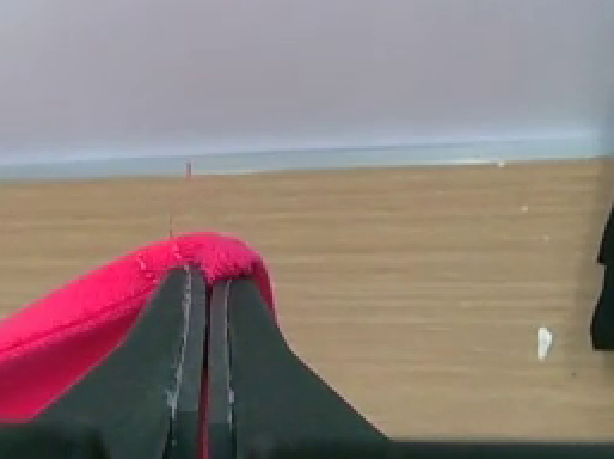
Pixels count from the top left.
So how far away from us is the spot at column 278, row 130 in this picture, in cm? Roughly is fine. 93 cm
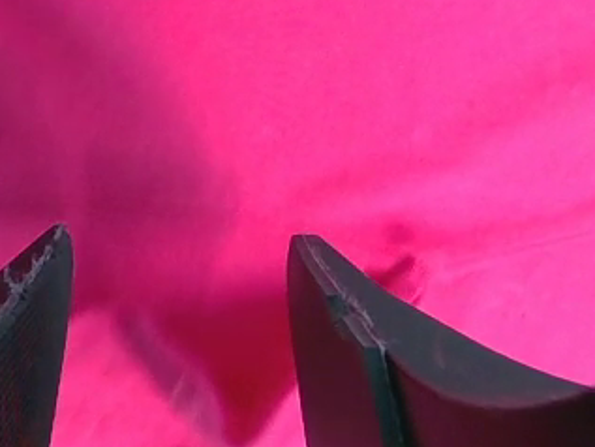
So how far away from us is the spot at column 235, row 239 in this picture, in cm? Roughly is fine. 17 cm
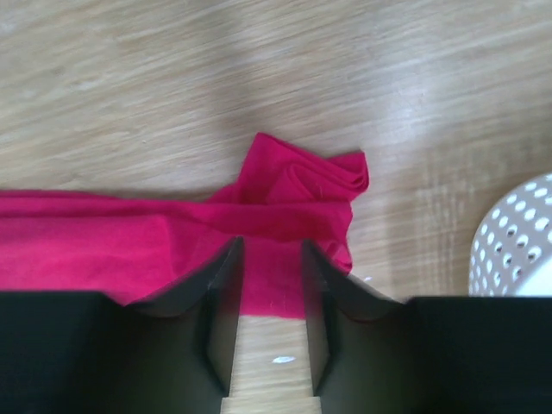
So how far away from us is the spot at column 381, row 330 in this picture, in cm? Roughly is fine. 4 cm
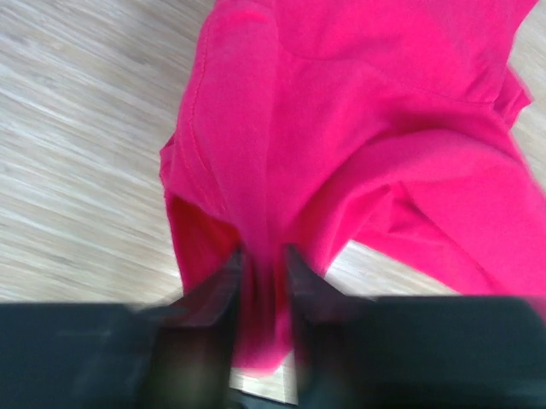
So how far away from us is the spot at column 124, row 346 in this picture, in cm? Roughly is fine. 3 cm
